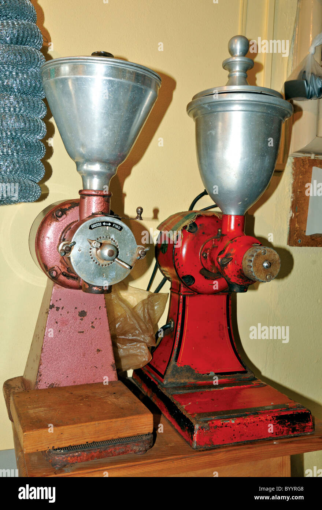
<question>Tell me the distance from the camera to the red metal base @ (228, 412). Answer in inches.</question>
<answer>Approximately 40.1 in.</answer>
<question>How far is the red coffee grinder @ (222, 271) from where the picture was taken? Answer in inches.</question>
<answer>Depth: 42.1 in.</answer>
<question>i need the depth for the metal hopper lid @ (238, 72)
Answer in inches.</question>
<answer>That's 43.5 in.</answer>
<question>what depth is the pink coffee grinder @ (87, 259) at
Answer in inches.</question>
<answer>38.6 in.</answer>
<question>Tell me the distance from the viewpoint to the wooden block @ (77, 415). Answer in inches.</question>
<answer>The camera is 37.3 in from the wooden block @ (77, 415).</answer>
<question>What depth does the camera see the crumpled plastic bag @ (133, 324) at? Answer in inches.</question>
<answer>Close to 48.3 in.</answer>
<question>What's the distance to the spot at pixel (280, 206) from the camera position? Answer in inches.</question>
<answer>Roughly 58.7 in.</answer>
<question>Tell me how far into the scene the spot at pixel (106, 367) sits, measured from the camera. Answer in inches.</question>
<answer>It's roughly 43.1 in from the lens.</answer>
